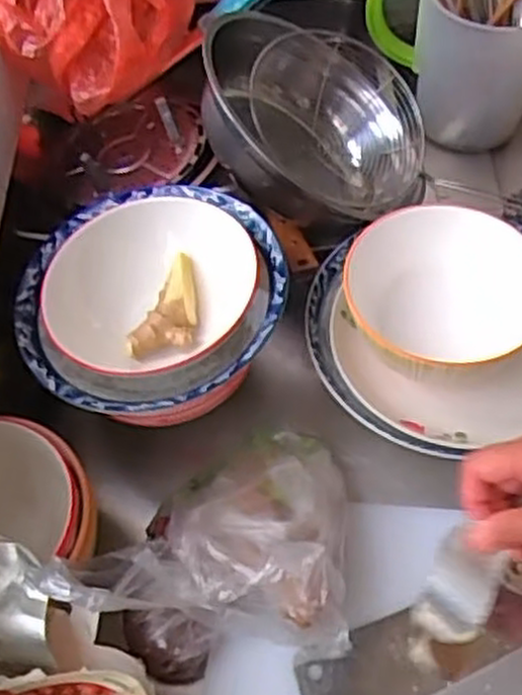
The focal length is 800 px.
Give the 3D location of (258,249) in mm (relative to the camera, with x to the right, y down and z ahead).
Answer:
(-2, -75, 612)

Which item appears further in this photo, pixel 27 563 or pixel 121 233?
pixel 121 233

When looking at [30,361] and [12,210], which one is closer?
[30,361]

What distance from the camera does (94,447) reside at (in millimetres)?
694

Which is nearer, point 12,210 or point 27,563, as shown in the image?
point 27,563

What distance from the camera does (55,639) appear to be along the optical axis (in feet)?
1.617

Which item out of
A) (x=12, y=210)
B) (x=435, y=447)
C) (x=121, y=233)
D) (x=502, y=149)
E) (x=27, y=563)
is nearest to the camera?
(x=27, y=563)

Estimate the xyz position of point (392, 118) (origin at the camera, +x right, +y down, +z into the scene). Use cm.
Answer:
(12.0, -20.9, 72.9)

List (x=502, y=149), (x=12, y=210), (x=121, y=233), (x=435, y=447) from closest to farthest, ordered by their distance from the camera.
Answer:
(x=435, y=447) → (x=121, y=233) → (x=12, y=210) → (x=502, y=149)

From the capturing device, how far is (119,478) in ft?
2.275

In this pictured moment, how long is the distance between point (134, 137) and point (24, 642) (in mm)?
471

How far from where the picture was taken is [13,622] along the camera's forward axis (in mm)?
494

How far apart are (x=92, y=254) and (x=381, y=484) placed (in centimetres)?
28.8

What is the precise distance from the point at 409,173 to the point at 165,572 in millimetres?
403

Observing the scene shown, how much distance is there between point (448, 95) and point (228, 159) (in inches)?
9.66

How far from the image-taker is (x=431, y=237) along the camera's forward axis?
61.6 cm

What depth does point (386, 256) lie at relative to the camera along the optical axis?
2.032 ft

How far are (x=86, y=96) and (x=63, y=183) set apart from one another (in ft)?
0.319

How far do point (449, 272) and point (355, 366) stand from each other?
0.354 feet

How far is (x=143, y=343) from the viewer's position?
1.937ft

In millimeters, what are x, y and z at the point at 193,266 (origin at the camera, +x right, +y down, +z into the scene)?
(-52, -63, 623)

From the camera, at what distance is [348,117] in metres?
0.756

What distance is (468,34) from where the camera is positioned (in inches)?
26.76
